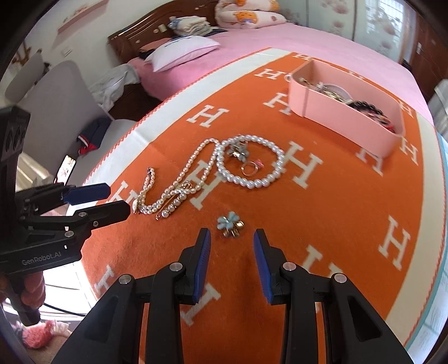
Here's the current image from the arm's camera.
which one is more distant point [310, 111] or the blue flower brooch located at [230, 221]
Point [310, 111]
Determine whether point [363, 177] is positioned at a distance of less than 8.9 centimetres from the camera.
No
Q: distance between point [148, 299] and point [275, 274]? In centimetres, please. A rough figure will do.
6 centimetres
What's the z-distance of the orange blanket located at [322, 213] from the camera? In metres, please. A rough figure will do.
0.15 metres
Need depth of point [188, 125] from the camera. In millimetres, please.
235 millimetres
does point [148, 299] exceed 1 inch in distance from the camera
Yes
